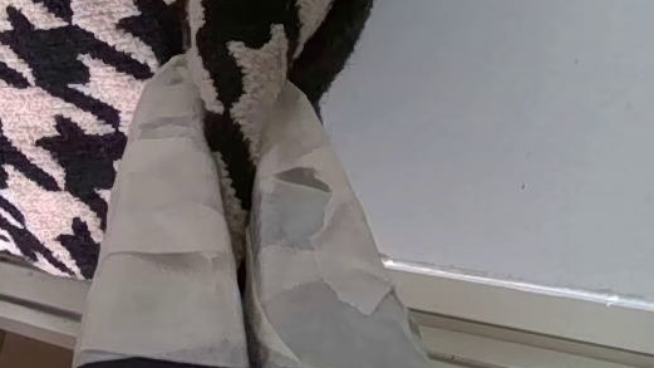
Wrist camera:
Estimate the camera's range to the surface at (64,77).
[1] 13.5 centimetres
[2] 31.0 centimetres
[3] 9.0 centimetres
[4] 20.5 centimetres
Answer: 1
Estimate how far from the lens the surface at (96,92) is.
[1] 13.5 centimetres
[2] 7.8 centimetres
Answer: 1
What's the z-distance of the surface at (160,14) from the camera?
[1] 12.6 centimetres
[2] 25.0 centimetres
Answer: 1
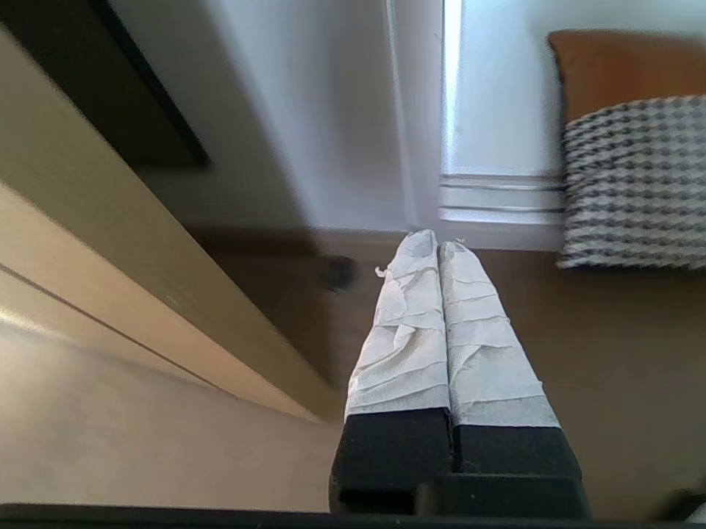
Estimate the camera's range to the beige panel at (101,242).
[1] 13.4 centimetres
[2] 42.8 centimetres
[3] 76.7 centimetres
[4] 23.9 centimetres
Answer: 4
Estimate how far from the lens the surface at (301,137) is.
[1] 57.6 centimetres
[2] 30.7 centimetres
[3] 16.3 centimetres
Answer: 1
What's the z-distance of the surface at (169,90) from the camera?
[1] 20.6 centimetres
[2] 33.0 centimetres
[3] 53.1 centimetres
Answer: 3
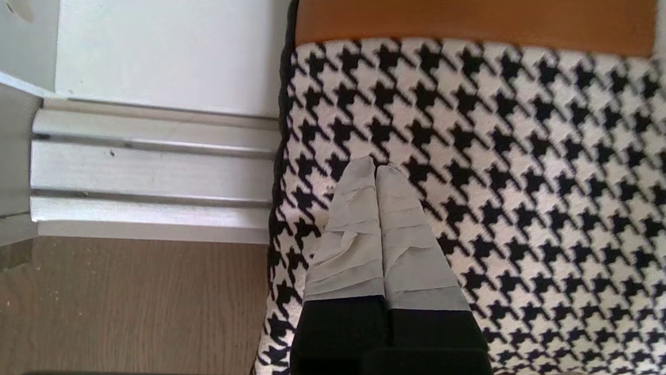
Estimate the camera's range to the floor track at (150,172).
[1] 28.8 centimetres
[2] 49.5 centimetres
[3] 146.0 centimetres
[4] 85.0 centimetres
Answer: 1
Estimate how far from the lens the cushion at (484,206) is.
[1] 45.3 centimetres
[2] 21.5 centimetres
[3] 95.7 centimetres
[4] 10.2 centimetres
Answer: 2
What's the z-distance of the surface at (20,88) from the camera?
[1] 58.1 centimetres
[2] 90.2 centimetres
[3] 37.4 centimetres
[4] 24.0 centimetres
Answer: 4
